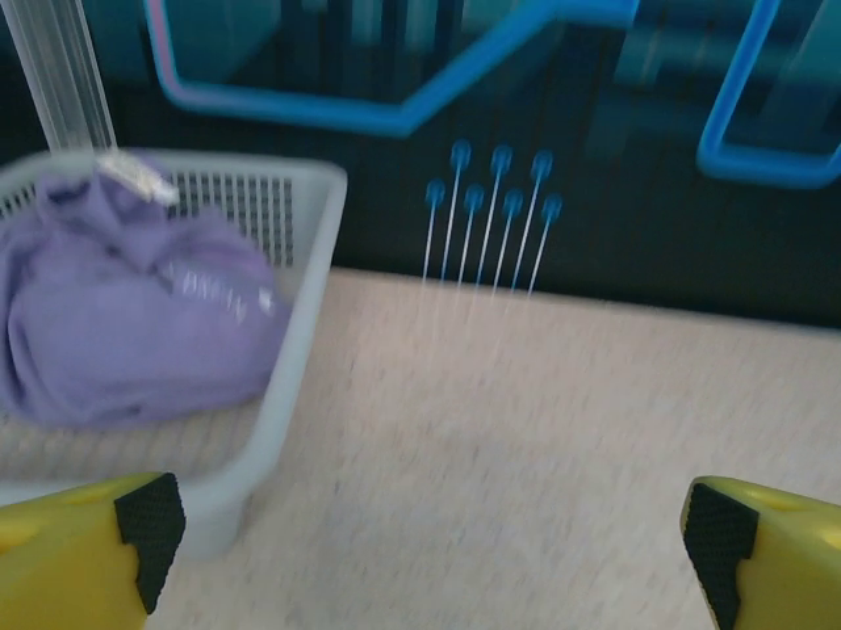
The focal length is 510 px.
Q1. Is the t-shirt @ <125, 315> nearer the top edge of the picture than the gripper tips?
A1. yes

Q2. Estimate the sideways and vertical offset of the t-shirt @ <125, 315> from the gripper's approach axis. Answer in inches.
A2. left 6.7 in, down 2.3 in

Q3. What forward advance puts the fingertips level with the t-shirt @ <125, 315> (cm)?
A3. about 18.3 cm

